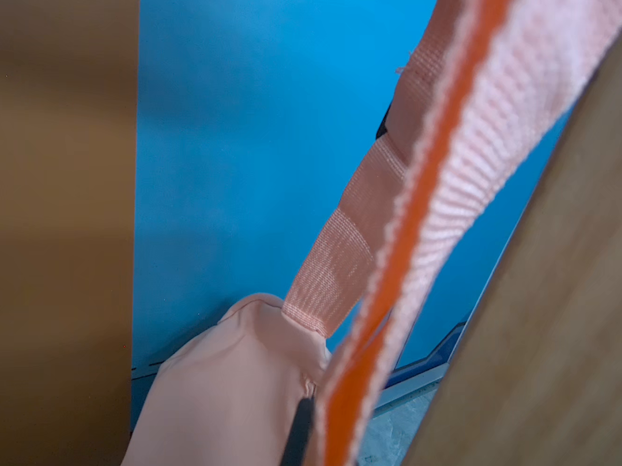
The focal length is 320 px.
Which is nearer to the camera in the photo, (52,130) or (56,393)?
(52,130)

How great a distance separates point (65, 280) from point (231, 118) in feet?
0.476

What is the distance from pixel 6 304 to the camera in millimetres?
196

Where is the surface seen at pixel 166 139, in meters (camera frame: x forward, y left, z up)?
(0.201, 0.090, 0.055)

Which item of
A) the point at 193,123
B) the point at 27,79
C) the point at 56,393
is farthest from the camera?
the point at 56,393

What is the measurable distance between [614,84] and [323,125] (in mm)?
204

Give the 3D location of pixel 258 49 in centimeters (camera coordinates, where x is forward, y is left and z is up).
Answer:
(20.6, 3.3, 11.1)

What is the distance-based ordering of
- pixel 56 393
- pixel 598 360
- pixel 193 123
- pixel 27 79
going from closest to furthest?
pixel 598 360 < pixel 27 79 < pixel 193 123 < pixel 56 393

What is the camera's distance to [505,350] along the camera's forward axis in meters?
0.084

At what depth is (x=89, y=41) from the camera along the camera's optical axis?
0.163 meters

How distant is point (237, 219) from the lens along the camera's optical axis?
0.828 feet

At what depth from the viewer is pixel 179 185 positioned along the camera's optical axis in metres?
0.218

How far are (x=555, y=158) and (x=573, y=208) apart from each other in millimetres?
13

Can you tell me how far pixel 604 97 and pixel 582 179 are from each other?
1.6 cm

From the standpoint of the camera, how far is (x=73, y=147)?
0.179 m

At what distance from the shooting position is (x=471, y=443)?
0.300 feet

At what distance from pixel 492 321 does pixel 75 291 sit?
9.57 inches

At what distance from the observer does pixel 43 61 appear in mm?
158

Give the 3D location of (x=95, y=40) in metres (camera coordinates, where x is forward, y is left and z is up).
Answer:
(0.164, 0.109, 0.092)

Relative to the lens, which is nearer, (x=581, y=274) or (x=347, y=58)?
(x=581, y=274)

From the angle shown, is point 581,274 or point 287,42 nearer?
point 581,274

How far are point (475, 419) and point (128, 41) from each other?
221mm

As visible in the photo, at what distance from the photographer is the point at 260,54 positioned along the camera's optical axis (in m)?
0.207
